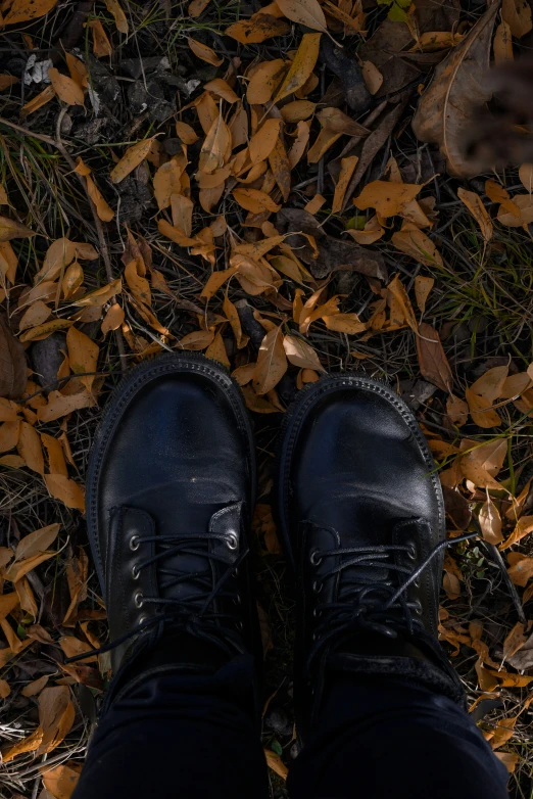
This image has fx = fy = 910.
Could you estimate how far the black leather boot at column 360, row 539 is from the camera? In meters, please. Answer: 0.607 m.
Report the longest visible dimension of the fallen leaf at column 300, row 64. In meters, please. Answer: 0.069 m.
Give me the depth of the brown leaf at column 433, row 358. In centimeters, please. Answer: 61.7 cm.
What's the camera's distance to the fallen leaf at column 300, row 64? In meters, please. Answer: 0.598 m.
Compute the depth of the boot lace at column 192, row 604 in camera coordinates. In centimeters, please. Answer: 58.2 cm.
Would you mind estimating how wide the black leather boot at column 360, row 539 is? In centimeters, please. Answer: 10.5 cm.
